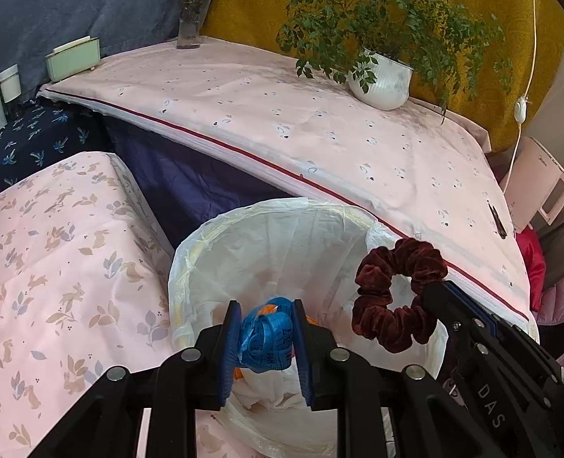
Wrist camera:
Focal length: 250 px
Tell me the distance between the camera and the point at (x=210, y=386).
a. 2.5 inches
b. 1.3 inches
a.
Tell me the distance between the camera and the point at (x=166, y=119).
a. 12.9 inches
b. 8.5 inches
a.
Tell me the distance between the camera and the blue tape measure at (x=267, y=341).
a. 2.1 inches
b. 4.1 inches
b.
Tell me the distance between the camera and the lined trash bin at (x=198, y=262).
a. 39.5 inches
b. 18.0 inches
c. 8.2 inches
c.
